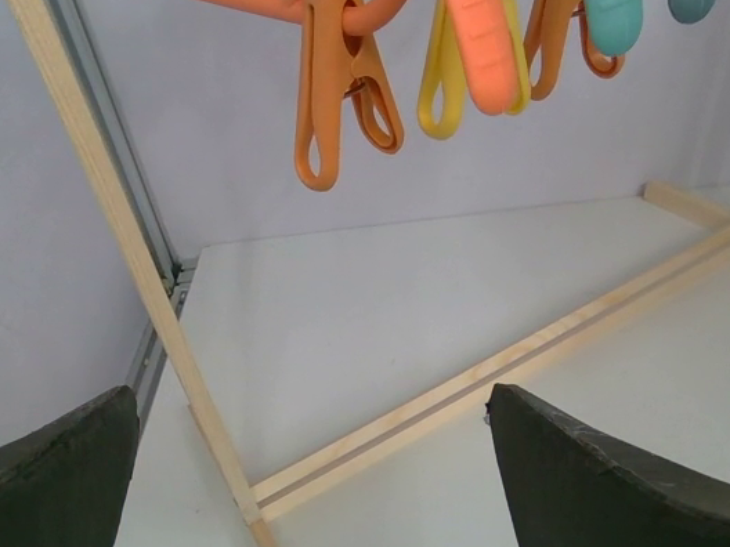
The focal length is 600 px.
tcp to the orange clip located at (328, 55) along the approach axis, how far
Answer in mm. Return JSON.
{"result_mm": 124}

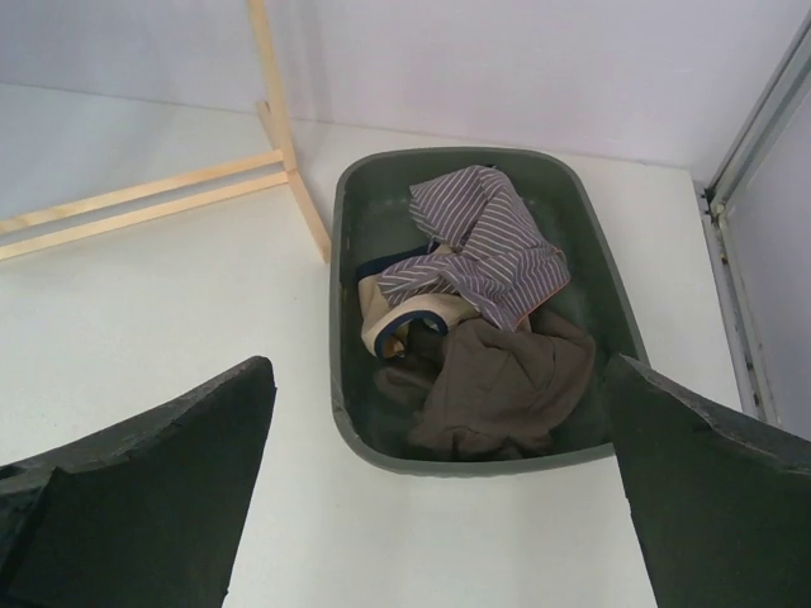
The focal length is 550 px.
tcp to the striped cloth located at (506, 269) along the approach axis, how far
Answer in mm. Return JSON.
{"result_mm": 228}

